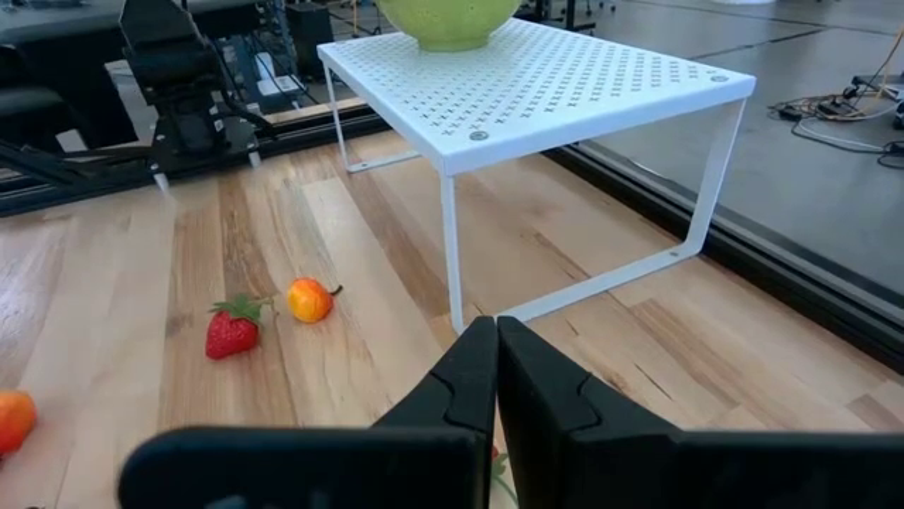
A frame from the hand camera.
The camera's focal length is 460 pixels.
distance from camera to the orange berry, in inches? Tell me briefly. The orange berry is at a depth of 12.8 inches.
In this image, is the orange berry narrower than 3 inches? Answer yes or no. yes
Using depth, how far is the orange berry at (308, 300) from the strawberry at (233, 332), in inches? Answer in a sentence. As the crow flies, the orange berry to the strawberry is 2.1 inches.
